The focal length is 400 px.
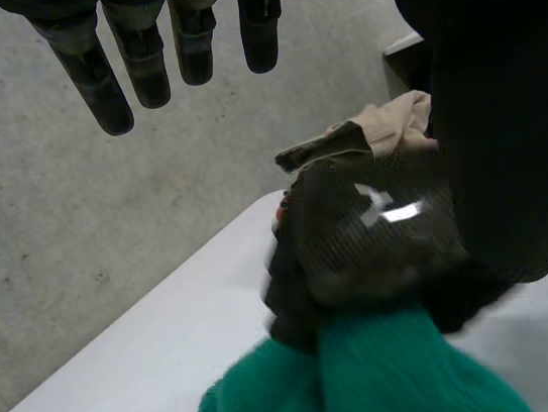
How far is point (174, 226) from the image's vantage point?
777 mm

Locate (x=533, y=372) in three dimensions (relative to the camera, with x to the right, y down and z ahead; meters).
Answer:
(0.170, 0.109, 0.254)

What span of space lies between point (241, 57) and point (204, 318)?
2.309ft

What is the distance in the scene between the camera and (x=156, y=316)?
0.593m

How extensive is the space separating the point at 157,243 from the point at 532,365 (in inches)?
24.61

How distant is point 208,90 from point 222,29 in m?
0.175

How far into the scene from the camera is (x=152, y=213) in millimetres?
747

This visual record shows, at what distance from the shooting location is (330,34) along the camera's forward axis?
133.9 centimetres

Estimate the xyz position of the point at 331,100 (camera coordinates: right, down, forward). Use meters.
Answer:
(0.184, -0.336, 1.281)

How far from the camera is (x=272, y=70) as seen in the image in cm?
107.9

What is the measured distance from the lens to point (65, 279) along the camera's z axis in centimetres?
61.3

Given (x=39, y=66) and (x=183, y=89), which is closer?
(x=39, y=66)

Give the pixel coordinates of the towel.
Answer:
(382, 403)

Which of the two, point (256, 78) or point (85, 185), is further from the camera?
point (256, 78)

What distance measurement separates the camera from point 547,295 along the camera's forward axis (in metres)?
0.305

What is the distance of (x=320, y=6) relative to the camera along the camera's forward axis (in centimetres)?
131.4

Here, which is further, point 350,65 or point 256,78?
point 350,65

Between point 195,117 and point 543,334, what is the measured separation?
73.9 centimetres
